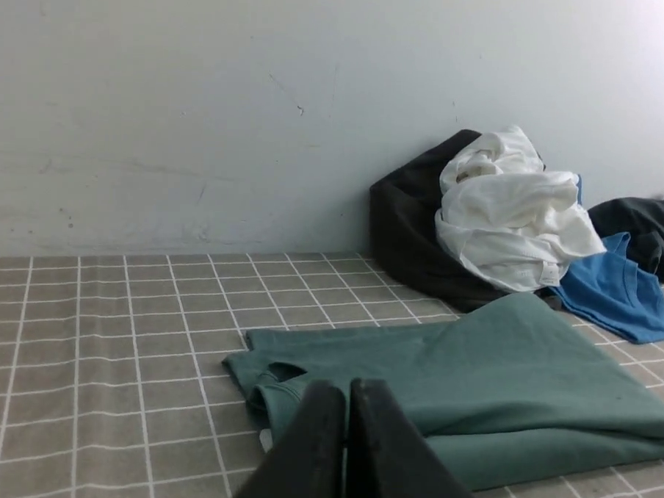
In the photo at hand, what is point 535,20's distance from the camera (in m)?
0.849

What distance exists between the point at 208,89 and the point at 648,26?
0.599 meters

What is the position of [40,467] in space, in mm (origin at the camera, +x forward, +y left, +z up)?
(446, 196, -147)

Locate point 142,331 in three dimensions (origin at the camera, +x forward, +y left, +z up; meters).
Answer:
(0.635, 0.181, -0.079)

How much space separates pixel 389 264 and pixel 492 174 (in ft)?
0.542

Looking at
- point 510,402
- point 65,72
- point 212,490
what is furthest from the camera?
point 65,72

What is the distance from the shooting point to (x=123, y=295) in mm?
699

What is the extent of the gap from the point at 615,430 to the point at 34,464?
419 mm

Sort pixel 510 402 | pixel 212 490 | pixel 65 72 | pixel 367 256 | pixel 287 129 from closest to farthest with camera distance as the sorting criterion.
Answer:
pixel 212 490
pixel 510 402
pixel 65 72
pixel 287 129
pixel 367 256

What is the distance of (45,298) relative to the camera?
26.42 inches

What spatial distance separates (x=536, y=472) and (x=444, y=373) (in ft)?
0.385

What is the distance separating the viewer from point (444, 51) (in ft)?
2.718

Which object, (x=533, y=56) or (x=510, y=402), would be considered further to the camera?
(x=533, y=56)

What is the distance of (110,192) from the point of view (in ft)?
2.523

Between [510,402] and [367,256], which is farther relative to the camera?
[367,256]

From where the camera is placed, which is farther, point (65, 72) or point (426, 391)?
point (65, 72)

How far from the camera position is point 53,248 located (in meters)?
0.774

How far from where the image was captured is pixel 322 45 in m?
0.777

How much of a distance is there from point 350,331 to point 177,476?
0.871 feet

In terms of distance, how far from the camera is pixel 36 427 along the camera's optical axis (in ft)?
1.590

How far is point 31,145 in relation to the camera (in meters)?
0.723

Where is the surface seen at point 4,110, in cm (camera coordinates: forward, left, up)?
(70.0, 34.2, 14.4)

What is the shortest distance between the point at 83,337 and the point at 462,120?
0.542 meters
